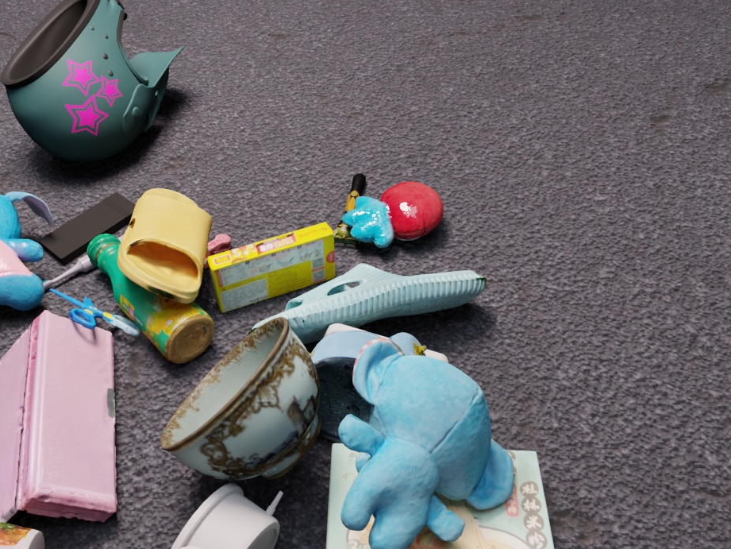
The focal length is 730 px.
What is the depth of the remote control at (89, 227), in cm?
100.4
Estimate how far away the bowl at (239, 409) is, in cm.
65.8
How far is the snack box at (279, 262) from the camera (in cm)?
87.8
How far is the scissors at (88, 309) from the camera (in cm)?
86.1
